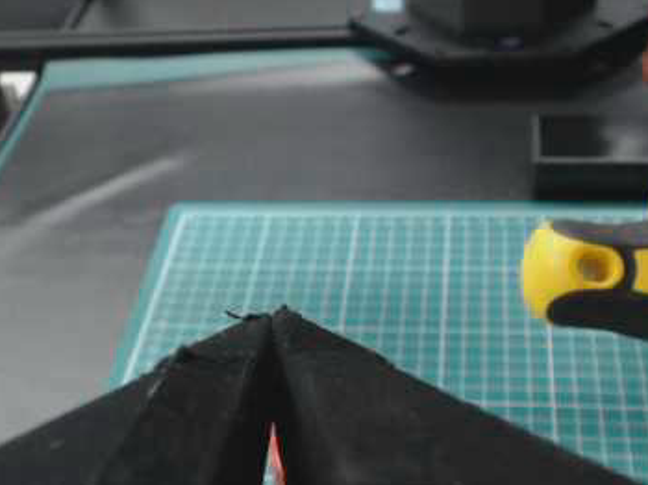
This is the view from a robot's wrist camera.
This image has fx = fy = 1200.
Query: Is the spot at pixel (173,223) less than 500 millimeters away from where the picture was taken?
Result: no
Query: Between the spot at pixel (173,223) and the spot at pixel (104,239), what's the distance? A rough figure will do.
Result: Measured point to point, the spot at pixel (173,223) and the spot at pixel (104,239) are 38 millimeters apart.
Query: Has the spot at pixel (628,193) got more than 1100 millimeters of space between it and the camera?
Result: no
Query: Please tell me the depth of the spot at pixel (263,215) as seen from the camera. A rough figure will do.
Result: The z-distance from the camera to the spot at pixel (263,215) is 642 millimeters.
